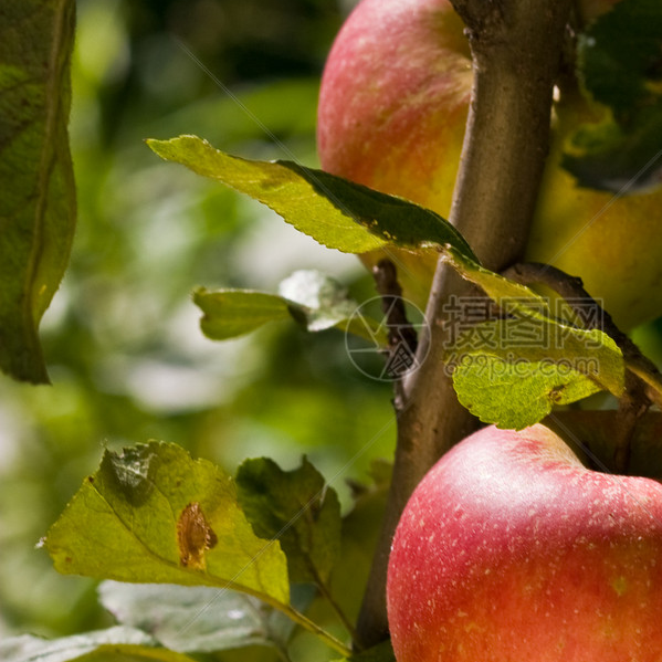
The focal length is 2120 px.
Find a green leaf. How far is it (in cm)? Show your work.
Location: (319, 202)
Edge pixels: (148, 143), (476, 262)
Apparent size = sqrt((476 - 148)^2 + (262 - 143)^2) = 349 px
True size: about 5.6 cm
Distance from the camera = focal length * true size / apparent size = 2120 * 5.6 / 349 = 34.0 cm
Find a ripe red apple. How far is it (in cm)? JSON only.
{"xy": [424, 137], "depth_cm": 41.5}
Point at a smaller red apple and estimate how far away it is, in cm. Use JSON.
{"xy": [599, 616], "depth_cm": 36.4}
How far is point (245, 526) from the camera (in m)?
0.415
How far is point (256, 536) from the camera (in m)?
0.419
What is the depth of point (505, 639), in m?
0.369
